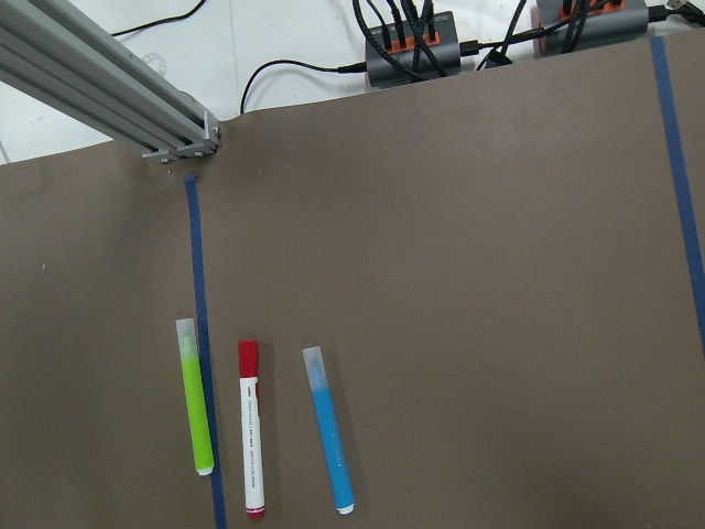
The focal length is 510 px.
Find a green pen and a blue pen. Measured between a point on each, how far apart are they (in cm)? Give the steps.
Green pen: pixel (184, 325), depth ~ 44.5 cm
Blue pen: pixel (336, 465), depth ~ 40.6 cm
Offset across the image ~ 17.2 cm
Depth offset = 44.5 - 40.6 = 3.9 cm
Distance = sqrt(offset across the image**2 + depth offset**2) = sqrt(17.2**2 + 3.9**2) = 17.6 cm
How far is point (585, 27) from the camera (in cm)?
46.7
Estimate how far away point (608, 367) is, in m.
0.38
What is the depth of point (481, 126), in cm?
42.0
